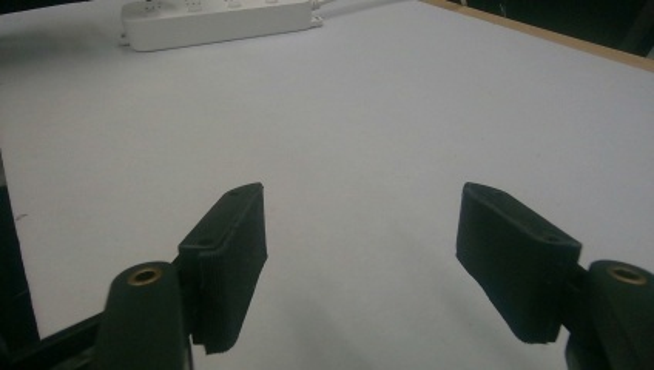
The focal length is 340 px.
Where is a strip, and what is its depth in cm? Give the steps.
Position in the image: (216, 20)
Edges: (122, 26), (320, 26)
Apparent size = 320 - 122 = 198 px
Actual size: about 21.4 cm
Distance from the camera = focal length * actual size / apparent size = 340 * 21.4 / 198 = 36.7 cm
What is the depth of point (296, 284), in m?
0.159
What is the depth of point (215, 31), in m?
0.363
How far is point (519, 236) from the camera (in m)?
0.076
